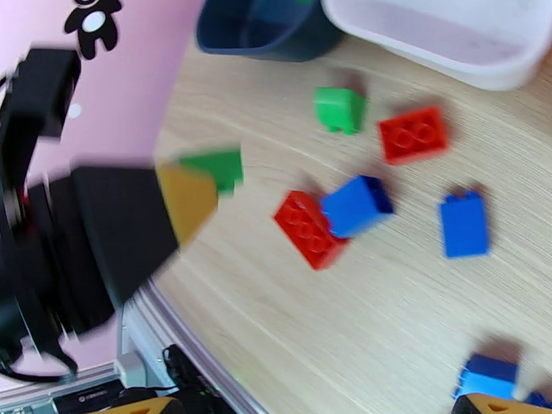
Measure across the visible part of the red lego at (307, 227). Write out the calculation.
True span ≈ 6.6 cm
Endpoints: (285, 200), (335, 259)
Apparent span = √((335 - 285)² + (259 - 200)²) = 77 px
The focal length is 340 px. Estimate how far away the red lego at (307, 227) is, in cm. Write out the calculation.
Distance = focal length × true span / apparent span = 340 × 6.6 / 77 = 29.1 cm
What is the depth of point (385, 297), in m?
0.27
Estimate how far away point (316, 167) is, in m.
0.29
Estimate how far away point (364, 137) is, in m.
0.26
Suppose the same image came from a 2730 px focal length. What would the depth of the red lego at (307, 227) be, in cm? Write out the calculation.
Distance = focal length × true span / apparent span = 2730 × 6.6 / 77 = 234.0 cm
